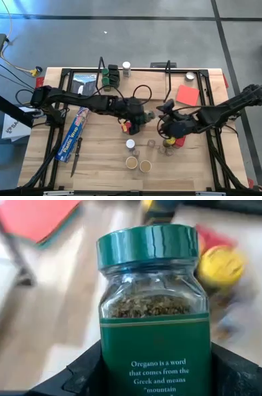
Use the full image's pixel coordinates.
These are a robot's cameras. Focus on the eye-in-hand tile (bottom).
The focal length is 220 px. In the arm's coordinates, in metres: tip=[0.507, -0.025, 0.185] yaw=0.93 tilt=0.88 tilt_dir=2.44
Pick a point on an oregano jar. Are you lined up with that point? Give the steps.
Oregano jar: pixel (153, 316)
Spot straight below the gripper: (153, 349)
Gap right in the picture ≈ -0.005 m
Gap up in the picture ≈ -0.001 m
Picture right, in the arm's axes = (cos(yaw), sin(yaw)) = (cos(0.93), sin(0.93)) = (0.598, 0.802)
Picture up, in the arm's axes = (-sin(yaw), cos(yaw)) = (-0.802, 0.598)
Move = gap right × picture right + gap up × picture up = -0.005 × (0.598, 0.802) + (-0.001) × (-0.802, 0.598) = (-0.002, -0.005) m
Goal = tip + move = (0.507, -0.025) + (-0.002, -0.005) = (0.505, -0.030) m
Length of the move = √((-0.002)² + (-0.005)²) = 0.005 m
Lined up (within 0.02 m)? 0.005 < 0.02, so yes
